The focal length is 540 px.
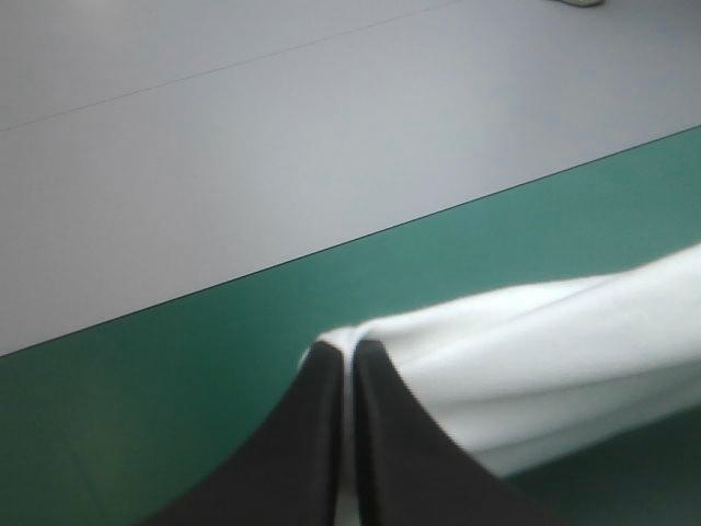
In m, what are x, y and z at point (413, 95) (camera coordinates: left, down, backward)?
(-0.093, -0.195, -0.752)

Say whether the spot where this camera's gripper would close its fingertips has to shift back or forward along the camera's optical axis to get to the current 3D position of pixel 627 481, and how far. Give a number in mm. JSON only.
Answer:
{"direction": "forward", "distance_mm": 302}

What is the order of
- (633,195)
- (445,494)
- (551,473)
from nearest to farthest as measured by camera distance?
1. (445,494)
2. (551,473)
3. (633,195)

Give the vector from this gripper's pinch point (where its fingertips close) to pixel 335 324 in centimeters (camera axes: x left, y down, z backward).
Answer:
(1.2, 5.6, -41.2)

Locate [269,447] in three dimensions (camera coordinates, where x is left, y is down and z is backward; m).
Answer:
(0.011, 0.029, -0.076)

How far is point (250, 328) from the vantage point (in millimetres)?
540

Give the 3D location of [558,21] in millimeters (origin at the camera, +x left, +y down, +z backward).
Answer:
(-319, -324, -825)

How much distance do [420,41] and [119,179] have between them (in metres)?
0.481

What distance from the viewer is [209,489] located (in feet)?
0.215

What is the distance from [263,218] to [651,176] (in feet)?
1.441

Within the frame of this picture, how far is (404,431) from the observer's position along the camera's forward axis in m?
0.080

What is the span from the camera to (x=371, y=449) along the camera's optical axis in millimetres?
78

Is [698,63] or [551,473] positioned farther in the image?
[698,63]

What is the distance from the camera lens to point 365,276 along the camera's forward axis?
1.854 feet

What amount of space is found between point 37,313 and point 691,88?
2.698 feet

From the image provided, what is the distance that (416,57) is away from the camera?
0.808m

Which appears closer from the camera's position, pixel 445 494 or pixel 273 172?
pixel 445 494

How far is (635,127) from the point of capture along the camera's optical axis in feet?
2.192

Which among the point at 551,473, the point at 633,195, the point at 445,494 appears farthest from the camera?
the point at 633,195

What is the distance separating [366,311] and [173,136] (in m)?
0.391

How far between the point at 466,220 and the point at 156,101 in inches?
19.39

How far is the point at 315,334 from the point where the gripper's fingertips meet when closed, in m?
0.414

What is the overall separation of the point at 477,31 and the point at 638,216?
15.80 inches

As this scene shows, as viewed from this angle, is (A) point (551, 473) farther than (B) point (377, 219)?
No

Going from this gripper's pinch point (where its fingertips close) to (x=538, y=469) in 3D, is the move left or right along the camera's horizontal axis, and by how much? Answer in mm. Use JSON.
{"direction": "right", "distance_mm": 151}

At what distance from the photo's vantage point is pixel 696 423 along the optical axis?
1.452 feet

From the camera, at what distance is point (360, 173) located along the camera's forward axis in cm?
66.4
